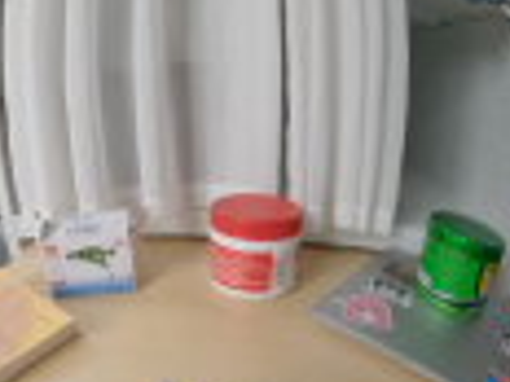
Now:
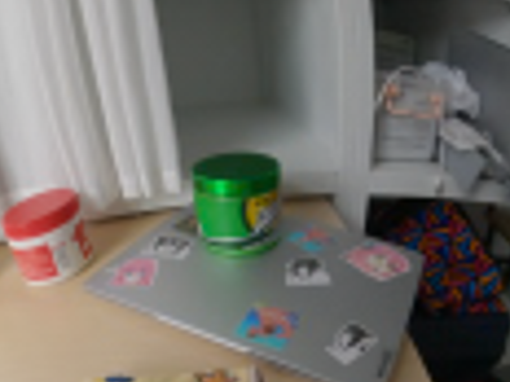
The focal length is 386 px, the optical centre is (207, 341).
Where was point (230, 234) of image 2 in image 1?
[457, 293]
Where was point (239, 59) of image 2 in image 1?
hidden
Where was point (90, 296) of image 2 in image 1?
[309, 324]
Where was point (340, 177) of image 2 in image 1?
[506, 255]
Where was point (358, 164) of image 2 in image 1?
out of view
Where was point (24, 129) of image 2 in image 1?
[235, 118]
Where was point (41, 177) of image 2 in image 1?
[240, 178]
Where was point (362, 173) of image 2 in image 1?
out of view
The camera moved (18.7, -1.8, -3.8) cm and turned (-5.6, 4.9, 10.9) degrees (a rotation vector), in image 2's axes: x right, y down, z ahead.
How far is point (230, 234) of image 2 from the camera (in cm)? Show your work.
Match in image 1: (457, 293)
Lens distortion: too large to triangulate
Depth ~ 37.7 cm
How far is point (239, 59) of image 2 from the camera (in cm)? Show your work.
Match in image 1: hidden, so can't triangulate
Depth ~ 83.8 cm
